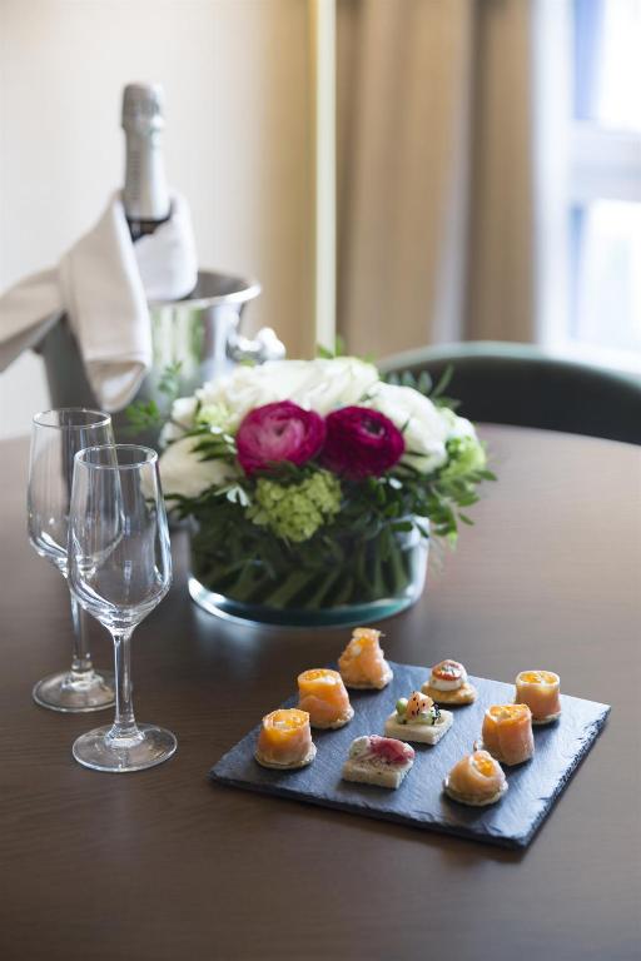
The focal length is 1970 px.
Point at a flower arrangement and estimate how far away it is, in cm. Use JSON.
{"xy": [318, 484], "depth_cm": 159.7}
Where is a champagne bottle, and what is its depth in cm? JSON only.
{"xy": [144, 159], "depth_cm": 182.1}
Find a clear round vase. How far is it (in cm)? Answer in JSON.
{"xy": [314, 578], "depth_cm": 163.6}
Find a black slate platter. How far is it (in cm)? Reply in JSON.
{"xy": [432, 765], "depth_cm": 141.1}
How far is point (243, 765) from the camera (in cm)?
141.1
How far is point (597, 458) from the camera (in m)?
2.11
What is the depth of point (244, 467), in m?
1.62
